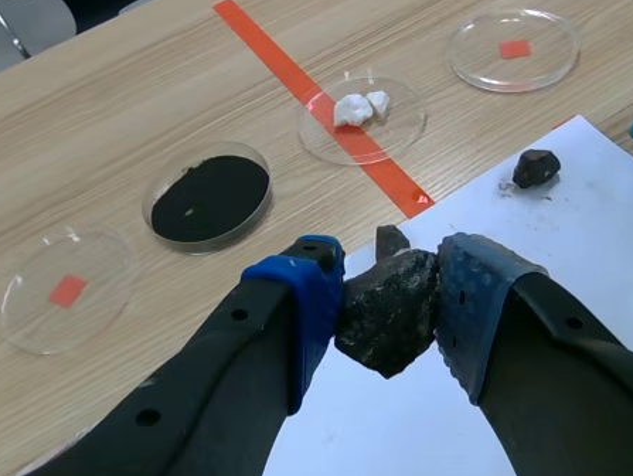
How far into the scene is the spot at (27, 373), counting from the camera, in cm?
33.1 cm

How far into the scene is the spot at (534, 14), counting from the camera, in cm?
43.8 cm

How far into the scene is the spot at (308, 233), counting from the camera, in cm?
35.2 cm

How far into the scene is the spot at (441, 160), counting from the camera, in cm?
36.7 cm

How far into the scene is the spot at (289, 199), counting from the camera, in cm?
37.2 cm

